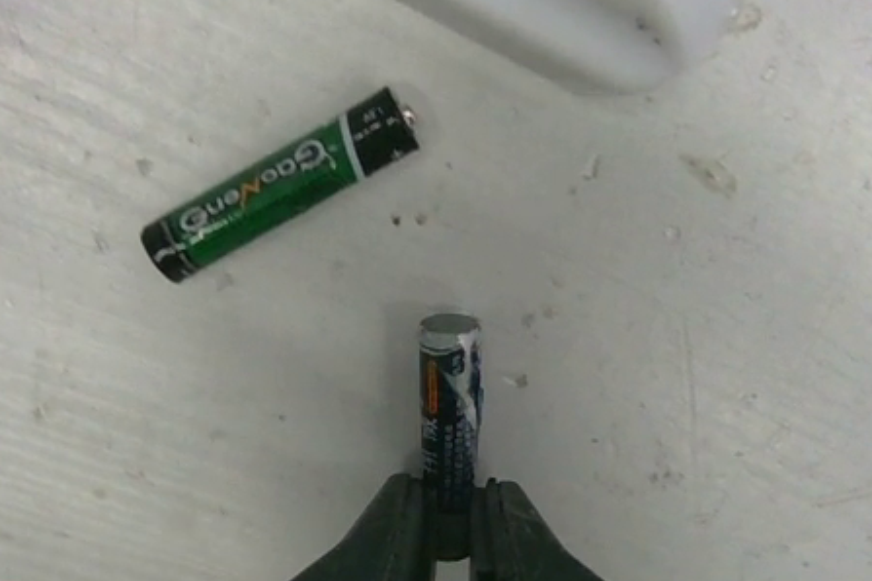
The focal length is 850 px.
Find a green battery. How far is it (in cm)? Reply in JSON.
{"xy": [367, 139], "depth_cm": 11.9}
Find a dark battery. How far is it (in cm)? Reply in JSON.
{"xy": [447, 338], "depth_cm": 13.0}
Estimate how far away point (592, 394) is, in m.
0.148
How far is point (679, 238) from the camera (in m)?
0.138
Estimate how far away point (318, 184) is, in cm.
12.1
